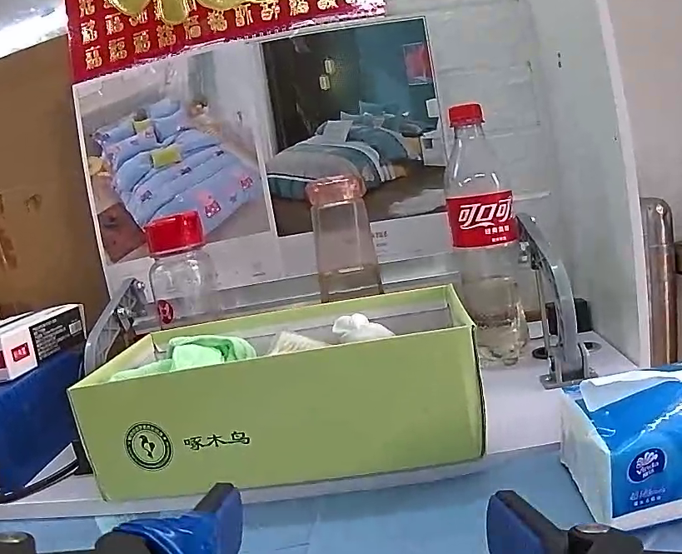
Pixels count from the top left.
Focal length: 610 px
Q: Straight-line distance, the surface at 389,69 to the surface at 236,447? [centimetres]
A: Somewhere around 44.0 cm.
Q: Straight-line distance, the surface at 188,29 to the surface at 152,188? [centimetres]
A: Somewhere around 18.5 cm.
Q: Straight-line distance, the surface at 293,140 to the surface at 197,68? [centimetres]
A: Somewhere around 13.6 cm.
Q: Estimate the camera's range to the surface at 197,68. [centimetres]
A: Close to 65.1 cm.
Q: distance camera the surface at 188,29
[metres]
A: The camera is 0.649 m from the surface at 188,29.
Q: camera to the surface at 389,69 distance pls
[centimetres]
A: Approximately 64.9 cm.
